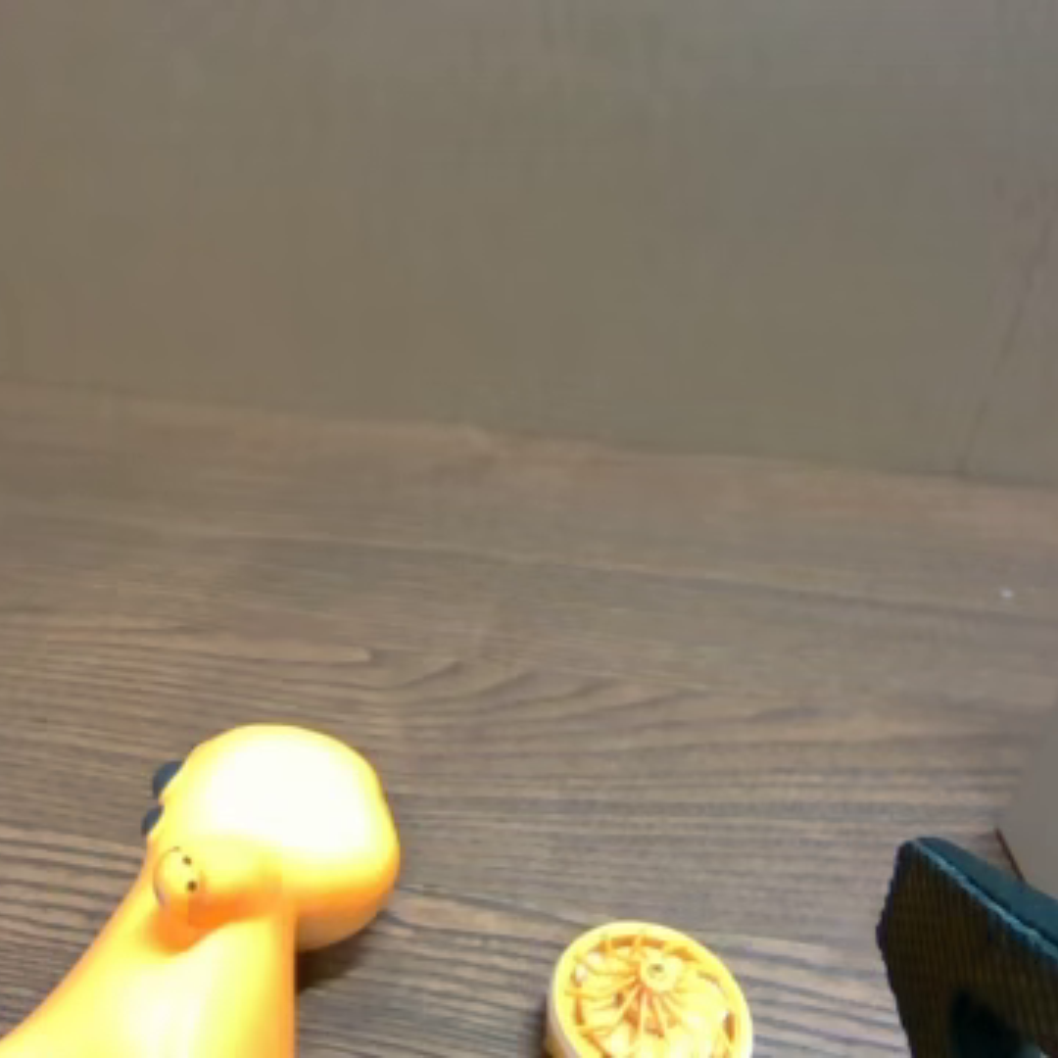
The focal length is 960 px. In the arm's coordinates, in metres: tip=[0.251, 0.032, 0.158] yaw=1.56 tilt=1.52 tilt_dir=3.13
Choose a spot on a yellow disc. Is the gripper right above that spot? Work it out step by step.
Yellow disc: at (642, 994)
Spot straight below the gripper: below the picture
Gap right in the picture ≈ 0.064 m
Gap up in the picture ≈ 0.090 m
Picture right, in the arm's axes = (cos(yaw), sin(yaw)) = (cos(1.56), sin(1.56)) = (0.011, 1.000)
Picture up, in the arm's axes = (-sin(yaw), cos(yaw)) = (-1.000, 0.011)
Move = gap right · picture right + gap up · picture up = 0.064 · (0.011, 1.000) + 0.090 · (-1.000, 0.011) = (-0.089, 0.065) m
Goal = tip + move = (0.251, 0.032) + (-0.089, 0.065) = (0.162, 0.097) m
Distance to move = √((-0.089)² + 0.065²) = 0.110 m
Lined up (within 0.02 m)? 0.110 ≥ 0.02, so no
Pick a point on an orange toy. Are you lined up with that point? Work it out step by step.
Orange toy: at (268, 865)
Spot straight below the gripper: below the picture
Gap right in the picture ≈ -0.032 m
Gap up in the picture ≈ 0.096 m
Picture right, in the arm's axes = (cos(yaw), sin(yaw)) = (cos(1.56), sin(1.56)) = (0.011, 1.000)
Picture up, in the arm's axes = (-sin(yaw), cos(yaw)) = (-1.000, 0.011)
Move = gap right · picture right + gap up · picture up = -0.032 · (0.011, 1.000) + 0.096 · (-1.000, 0.011) = (-0.096, -0.031) m
Goal = tip + move = (0.251, 0.032) + (-0.096, -0.031) = (0.155, 0.001) m
Distance to move = √((-0.096)² + (-0.031)²) = 0.101 m
Lined up (within 0.02 m)? 0.101 ≥ 0.02, so no
